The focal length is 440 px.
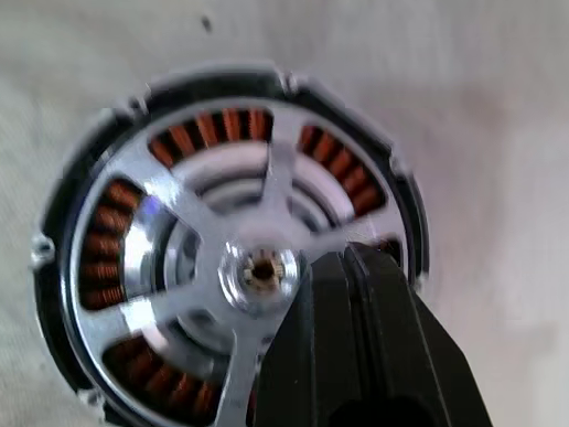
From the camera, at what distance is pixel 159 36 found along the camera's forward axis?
120mm

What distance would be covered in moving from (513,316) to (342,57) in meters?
0.11

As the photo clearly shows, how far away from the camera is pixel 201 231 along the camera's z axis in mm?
96

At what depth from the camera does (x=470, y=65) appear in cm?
14.0

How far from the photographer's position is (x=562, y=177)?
0.15 meters

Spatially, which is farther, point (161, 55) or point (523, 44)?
point (523, 44)

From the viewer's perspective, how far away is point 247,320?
0.10m

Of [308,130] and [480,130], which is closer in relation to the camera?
[308,130]

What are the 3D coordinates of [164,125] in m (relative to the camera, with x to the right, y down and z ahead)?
(-0.026, -0.019, 0.097)

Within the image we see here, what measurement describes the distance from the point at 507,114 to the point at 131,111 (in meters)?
0.12

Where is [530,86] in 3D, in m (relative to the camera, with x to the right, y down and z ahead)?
(0.085, -0.044, 0.148)

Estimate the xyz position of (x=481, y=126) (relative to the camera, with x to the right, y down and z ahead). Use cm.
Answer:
(6.6, -2.9, 14.3)

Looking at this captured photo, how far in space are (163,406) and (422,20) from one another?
0.13m

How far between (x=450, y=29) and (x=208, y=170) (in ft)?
0.30

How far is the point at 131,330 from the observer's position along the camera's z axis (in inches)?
3.74

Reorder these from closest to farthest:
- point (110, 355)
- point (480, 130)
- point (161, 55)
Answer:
point (110, 355) < point (161, 55) < point (480, 130)

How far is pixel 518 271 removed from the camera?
15.0 centimetres

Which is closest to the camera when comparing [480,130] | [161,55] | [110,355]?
[110,355]

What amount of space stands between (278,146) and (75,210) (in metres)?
0.05

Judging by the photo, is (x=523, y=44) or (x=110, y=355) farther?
(x=523, y=44)

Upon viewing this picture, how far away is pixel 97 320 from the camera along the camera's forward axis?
0.09 meters

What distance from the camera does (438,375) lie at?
5.9 centimetres

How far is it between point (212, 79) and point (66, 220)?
0.04m
